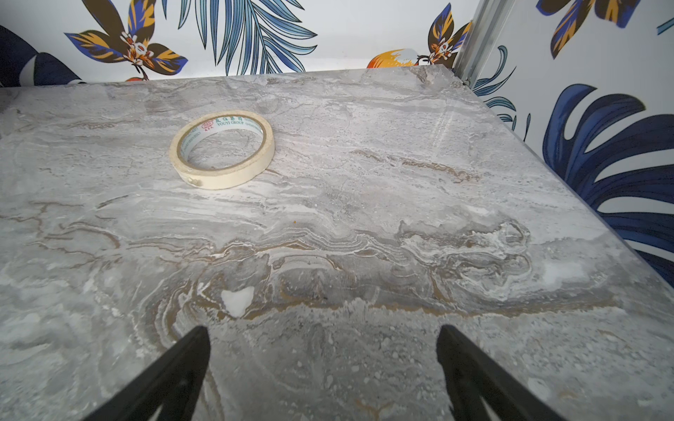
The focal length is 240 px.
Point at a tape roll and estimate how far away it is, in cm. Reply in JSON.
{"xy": [225, 177], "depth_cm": 20.5}
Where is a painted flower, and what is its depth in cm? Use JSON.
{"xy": [118, 46], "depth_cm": 33.1}
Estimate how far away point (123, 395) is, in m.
0.058
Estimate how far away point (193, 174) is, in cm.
20.0
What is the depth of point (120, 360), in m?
0.131
